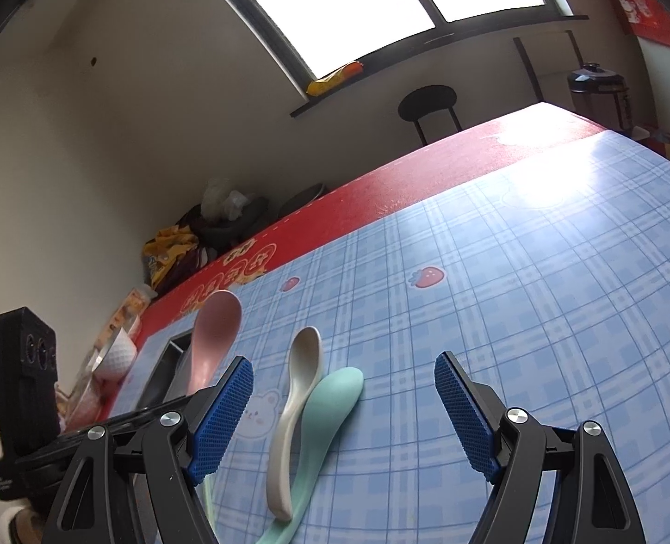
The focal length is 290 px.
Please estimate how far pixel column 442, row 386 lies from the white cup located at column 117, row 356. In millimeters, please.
681 millimetres
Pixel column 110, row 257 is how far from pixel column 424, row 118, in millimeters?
1393 millimetres
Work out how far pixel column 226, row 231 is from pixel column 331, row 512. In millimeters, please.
1114 millimetres
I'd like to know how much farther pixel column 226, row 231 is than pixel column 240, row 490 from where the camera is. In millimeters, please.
942 millimetres
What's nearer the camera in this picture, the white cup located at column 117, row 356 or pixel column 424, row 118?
the white cup located at column 117, row 356
